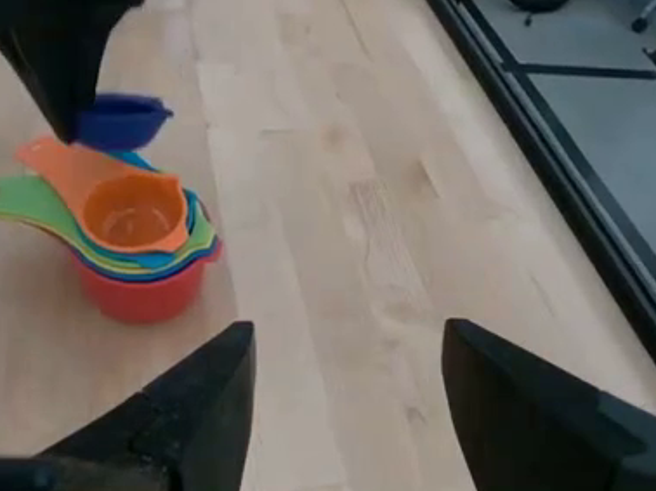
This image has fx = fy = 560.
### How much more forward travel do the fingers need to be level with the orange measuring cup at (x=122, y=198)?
0.226 m.

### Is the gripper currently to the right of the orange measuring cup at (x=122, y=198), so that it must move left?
Yes.

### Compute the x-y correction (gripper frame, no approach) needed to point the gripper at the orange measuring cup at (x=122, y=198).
Left by 0.112 m, down by 0.036 m.

